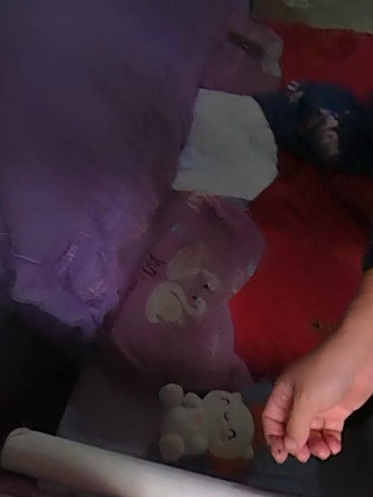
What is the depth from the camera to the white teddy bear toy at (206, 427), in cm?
85.3
